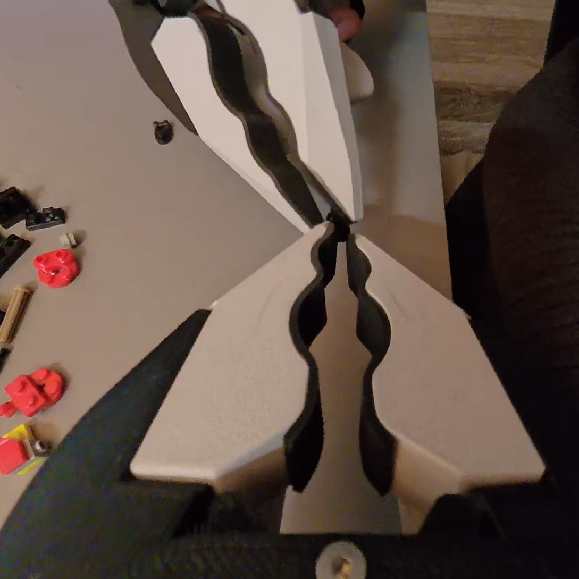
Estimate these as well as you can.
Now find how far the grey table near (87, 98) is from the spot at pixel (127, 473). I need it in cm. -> That's roughly 25.2 cm.
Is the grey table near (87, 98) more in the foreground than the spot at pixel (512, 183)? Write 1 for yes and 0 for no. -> 0
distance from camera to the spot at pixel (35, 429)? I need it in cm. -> I'd estimate 18.4 cm.
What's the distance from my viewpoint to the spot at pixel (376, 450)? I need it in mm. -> Approximately 76 mm.
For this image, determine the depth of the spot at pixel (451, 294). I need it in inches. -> 7.6 in.
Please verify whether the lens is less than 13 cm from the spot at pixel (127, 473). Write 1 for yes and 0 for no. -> 1
